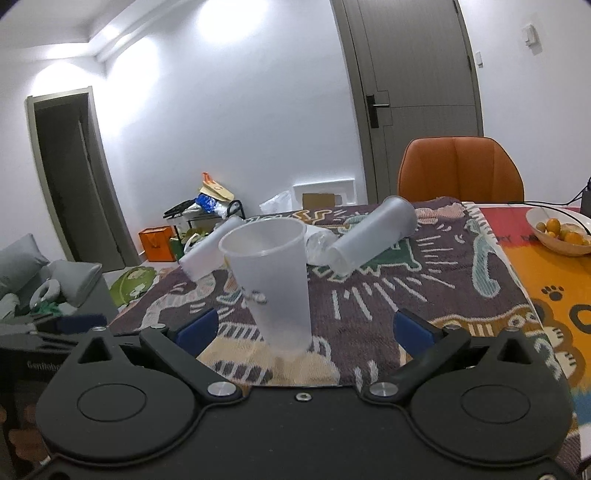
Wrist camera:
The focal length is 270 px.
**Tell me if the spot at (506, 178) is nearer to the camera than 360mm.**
no

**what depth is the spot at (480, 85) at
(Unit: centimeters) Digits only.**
127

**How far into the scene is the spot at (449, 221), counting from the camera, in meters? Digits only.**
0.53

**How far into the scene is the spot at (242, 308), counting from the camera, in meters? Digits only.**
0.41

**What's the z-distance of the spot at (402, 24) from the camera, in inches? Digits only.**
50

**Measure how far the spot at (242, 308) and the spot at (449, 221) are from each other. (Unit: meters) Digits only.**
0.45

